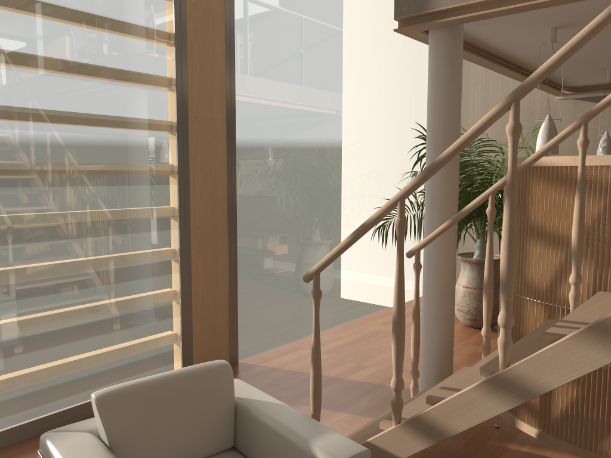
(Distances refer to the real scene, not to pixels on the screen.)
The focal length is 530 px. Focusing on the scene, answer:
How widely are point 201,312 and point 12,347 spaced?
53.1 inches

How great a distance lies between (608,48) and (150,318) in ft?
12.7

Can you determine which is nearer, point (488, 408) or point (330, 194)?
point (488, 408)

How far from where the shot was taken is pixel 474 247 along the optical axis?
258 inches

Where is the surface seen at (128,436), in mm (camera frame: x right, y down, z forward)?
(-653, 767, 1952)

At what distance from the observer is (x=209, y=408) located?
2171 millimetres

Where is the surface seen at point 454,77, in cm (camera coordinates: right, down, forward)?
(88, -90, 312)

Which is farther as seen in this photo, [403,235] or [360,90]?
[360,90]

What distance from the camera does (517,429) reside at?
323 cm

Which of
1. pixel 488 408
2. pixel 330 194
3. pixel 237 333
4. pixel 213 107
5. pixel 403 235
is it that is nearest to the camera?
pixel 488 408

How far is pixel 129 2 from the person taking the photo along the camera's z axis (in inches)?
134

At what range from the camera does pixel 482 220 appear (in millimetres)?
5312

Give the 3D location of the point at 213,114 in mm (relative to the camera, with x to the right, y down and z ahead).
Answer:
(-694, -865, 3985)

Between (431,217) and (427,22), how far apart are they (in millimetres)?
1133

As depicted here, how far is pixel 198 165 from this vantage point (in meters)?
3.91

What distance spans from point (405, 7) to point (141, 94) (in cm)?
177

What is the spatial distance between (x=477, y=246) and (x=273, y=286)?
2158mm

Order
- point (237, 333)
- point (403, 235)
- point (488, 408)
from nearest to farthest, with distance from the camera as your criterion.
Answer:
point (488, 408) → point (403, 235) → point (237, 333)

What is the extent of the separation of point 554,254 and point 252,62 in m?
2.72

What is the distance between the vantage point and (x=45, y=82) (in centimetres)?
304

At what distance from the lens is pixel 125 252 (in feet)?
11.5

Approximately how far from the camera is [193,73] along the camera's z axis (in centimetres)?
382

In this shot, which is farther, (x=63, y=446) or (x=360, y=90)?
(x=360, y=90)
